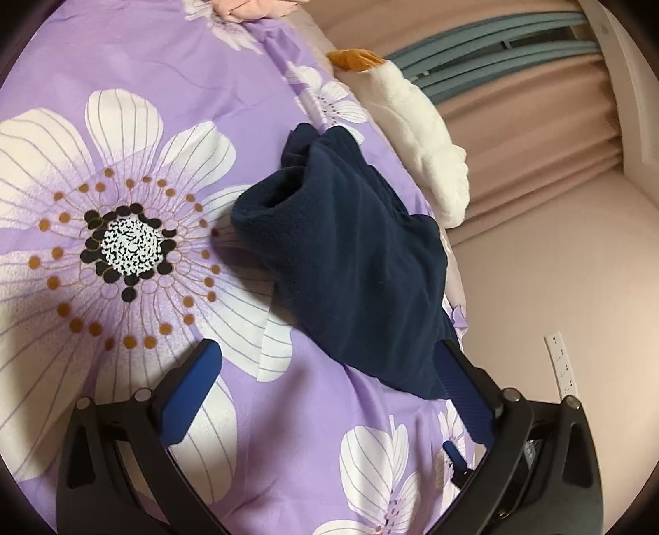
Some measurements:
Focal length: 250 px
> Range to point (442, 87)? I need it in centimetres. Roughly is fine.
around 91 centimetres
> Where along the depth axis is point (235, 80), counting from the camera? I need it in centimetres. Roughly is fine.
around 21 centimetres
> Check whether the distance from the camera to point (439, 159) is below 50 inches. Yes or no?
yes
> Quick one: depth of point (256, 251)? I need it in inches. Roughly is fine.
around 5 inches
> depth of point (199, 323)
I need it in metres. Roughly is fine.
around 0.10 metres
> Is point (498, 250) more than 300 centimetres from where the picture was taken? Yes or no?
no
